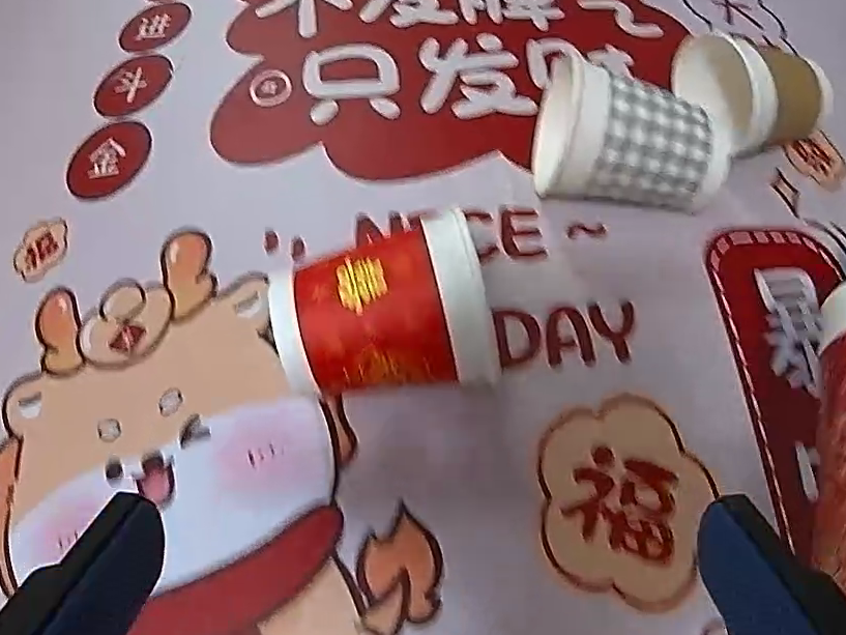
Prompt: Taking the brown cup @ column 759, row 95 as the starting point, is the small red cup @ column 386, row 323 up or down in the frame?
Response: down

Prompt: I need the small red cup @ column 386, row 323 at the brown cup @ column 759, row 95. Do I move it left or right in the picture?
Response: right

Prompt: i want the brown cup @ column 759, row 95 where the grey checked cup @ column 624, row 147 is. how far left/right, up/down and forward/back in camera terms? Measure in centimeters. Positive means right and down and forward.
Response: -8.6, +4.0, -1.4

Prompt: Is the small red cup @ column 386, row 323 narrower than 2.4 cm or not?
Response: No

